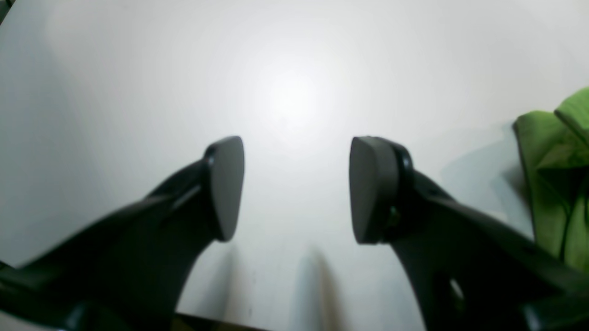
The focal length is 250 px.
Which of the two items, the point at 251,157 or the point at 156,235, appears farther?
the point at 251,157

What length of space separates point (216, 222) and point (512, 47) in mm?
304

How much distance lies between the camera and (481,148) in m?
0.205

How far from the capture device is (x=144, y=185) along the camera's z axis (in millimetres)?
192

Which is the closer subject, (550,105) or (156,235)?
(156,235)

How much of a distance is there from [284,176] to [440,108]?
146 millimetres

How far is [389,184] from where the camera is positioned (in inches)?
3.01

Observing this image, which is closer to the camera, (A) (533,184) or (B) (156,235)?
(B) (156,235)

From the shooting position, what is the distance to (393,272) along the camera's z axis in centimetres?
17.9

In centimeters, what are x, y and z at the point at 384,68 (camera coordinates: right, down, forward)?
(7.6, -8.9, 22.3)

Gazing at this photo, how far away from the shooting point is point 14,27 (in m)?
0.228

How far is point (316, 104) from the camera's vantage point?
0.212 meters

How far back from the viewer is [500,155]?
0.204 meters

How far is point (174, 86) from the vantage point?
21.4cm

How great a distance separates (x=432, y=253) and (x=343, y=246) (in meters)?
0.118

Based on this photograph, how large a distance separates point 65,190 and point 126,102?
0.082 m

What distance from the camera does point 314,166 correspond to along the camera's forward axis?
0.650 feet

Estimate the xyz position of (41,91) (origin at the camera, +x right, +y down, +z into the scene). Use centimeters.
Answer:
(-22.2, -6.6, 21.1)

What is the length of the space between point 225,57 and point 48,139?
6.26 inches

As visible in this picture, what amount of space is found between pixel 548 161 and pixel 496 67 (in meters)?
0.098

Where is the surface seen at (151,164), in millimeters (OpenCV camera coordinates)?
(-117, -3, 196)
